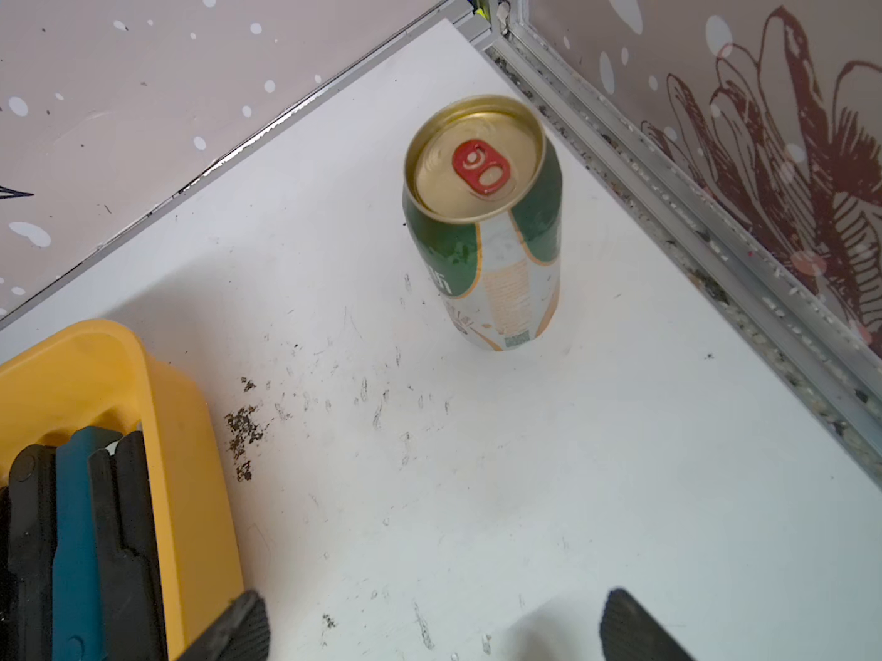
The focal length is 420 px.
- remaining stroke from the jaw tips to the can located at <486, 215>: 9.4 centimeters
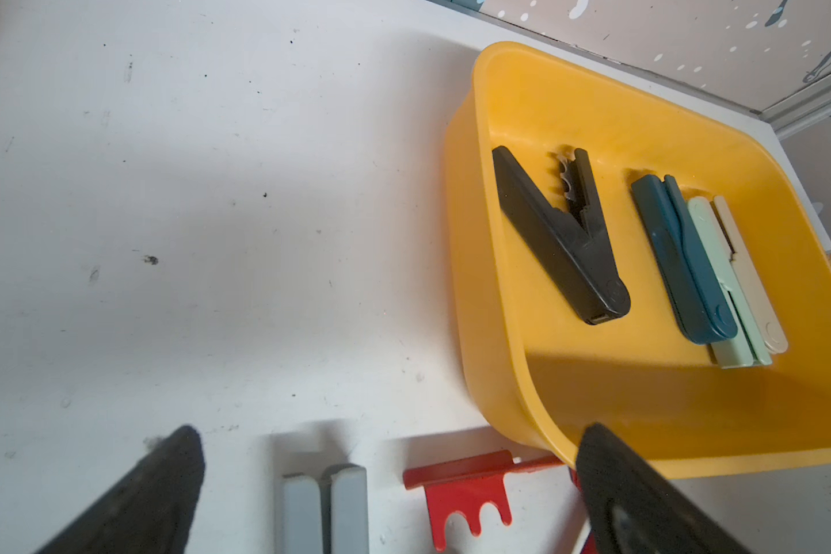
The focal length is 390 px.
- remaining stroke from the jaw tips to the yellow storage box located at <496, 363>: 7.4 centimeters
